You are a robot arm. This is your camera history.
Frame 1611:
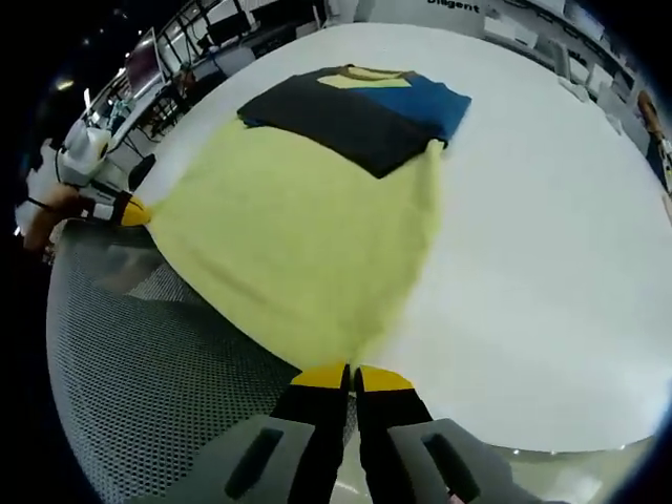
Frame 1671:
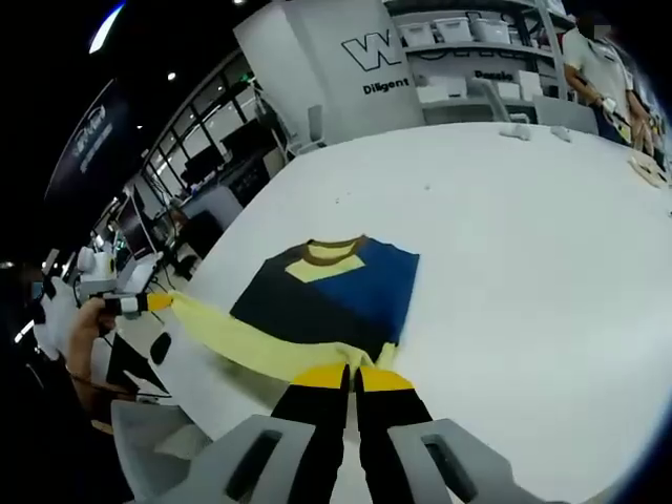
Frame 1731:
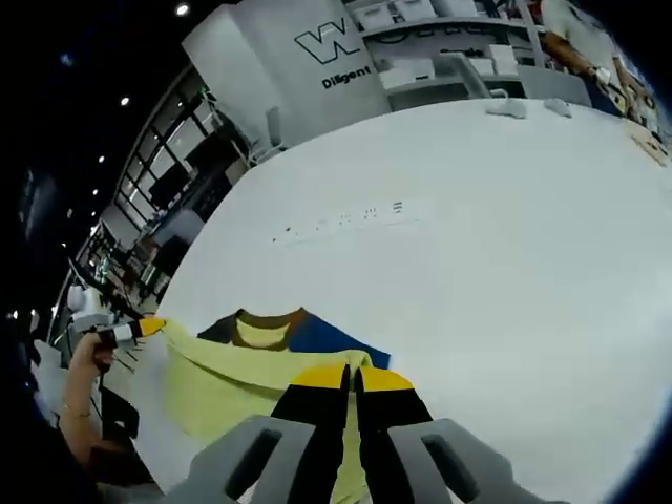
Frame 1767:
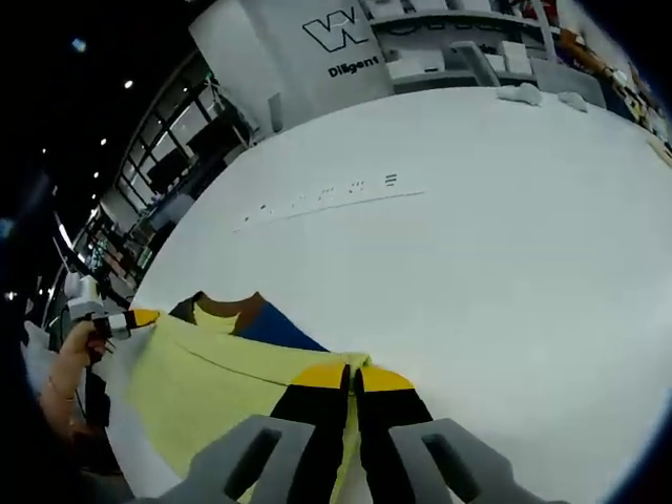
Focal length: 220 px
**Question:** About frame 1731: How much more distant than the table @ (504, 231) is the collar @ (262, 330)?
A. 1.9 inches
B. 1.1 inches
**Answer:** A

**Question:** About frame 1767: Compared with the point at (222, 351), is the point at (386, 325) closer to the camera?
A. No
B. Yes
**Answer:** B

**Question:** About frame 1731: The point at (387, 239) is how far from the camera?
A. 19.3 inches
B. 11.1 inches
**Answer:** B

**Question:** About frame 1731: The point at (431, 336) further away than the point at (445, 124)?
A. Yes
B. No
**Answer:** B

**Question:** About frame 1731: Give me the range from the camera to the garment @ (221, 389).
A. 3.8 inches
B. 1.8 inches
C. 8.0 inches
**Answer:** C

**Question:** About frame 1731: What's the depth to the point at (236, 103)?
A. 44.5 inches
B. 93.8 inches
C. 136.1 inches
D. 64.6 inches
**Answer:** D

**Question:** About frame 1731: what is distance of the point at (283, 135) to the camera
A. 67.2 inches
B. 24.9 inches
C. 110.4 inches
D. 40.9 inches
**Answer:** A

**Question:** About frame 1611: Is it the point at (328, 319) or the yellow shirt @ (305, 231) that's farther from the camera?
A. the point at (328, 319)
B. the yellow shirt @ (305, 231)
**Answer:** B

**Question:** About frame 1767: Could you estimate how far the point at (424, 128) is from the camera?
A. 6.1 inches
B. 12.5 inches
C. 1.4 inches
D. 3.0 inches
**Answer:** B

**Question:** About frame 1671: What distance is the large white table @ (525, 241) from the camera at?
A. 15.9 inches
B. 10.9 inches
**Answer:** B

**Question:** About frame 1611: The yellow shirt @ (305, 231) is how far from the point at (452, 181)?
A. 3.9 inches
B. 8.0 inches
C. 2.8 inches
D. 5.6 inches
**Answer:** D

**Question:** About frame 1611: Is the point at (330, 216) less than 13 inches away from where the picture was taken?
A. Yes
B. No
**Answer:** A

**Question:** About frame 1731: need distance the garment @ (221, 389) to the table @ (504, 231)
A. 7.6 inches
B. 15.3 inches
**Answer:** B

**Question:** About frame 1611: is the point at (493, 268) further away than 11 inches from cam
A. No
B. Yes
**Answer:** A

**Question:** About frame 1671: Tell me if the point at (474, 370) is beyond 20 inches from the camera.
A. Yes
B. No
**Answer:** B

